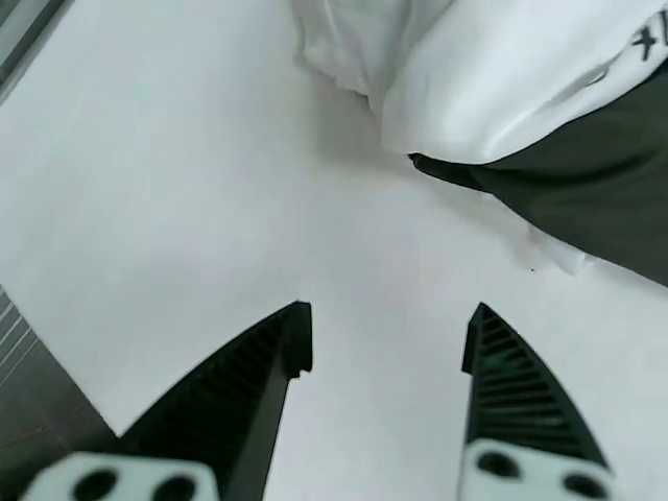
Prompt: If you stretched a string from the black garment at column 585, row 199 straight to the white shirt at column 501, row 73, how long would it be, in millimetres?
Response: roughly 59 millimetres

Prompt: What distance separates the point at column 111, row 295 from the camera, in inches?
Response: Depth: 9.9 inches.

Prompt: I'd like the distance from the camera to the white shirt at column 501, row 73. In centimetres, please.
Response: About 15.0 centimetres from the camera.

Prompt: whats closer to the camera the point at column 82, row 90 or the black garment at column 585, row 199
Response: It looks like the black garment at column 585, row 199 is nearer.

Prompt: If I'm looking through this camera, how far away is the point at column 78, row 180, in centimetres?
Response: It's roughly 26.1 centimetres from the lens.

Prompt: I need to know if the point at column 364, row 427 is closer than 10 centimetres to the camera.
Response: No

